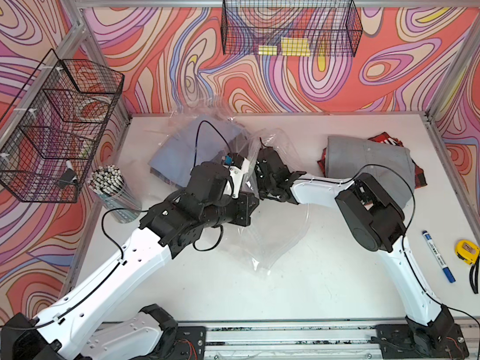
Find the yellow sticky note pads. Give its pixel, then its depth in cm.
(289, 48), 84.7 cm
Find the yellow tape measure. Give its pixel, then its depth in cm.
(465, 250), 86.9 cm
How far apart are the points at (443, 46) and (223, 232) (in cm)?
93.6
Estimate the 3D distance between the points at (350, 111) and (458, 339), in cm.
79.0
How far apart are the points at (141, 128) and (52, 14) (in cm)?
48.9
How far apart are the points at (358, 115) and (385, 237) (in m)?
0.73
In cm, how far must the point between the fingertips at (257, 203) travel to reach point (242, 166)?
11.5
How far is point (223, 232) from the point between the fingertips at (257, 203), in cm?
12.2
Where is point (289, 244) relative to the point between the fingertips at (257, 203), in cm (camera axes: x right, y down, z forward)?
8.0, 12.0, 7.6
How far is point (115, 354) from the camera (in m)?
0.52
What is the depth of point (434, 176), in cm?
106.7
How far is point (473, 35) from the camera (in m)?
1.00
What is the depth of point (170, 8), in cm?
95.8
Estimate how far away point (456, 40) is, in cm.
104.4
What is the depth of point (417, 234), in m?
0.92
